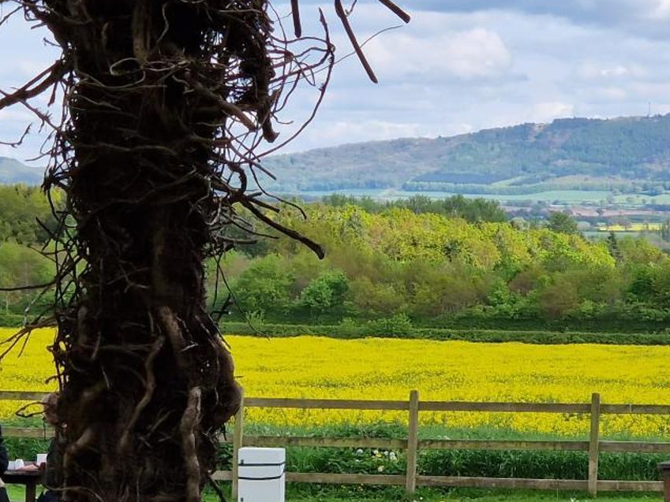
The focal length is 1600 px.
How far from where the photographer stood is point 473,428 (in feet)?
66.3

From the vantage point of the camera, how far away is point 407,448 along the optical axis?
16.8m

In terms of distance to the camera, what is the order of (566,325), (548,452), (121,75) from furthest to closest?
(566,325)
(548,452)
(121,75)

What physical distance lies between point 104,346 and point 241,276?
2769 centimetres

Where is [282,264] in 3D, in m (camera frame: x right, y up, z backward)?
(-1.03, -0.27, -31.93)

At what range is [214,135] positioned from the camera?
3.03m

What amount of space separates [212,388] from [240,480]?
1254 cm

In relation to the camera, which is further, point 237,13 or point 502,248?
point 502,248

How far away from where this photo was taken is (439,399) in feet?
72.6

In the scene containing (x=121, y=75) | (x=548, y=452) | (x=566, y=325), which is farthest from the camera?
(x=566, y=325)

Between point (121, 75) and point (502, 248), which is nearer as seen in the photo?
point (121, 75)

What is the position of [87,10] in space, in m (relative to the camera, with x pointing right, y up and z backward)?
(-0.45, 0.44, -2.91)

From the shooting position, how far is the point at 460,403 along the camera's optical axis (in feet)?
53.2

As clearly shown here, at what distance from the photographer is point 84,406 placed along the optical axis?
302 cm

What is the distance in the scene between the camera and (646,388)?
24490 mm

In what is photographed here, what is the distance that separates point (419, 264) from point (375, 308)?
161cm

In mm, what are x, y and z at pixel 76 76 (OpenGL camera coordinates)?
(-475, 322, -2949)

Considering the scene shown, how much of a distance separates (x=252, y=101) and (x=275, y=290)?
2736cm

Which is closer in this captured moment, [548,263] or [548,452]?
[548,452]

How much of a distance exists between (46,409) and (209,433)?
320mm

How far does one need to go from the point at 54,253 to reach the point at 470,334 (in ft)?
90.1

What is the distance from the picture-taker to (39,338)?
23516 mm

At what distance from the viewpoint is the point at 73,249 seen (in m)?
3.10
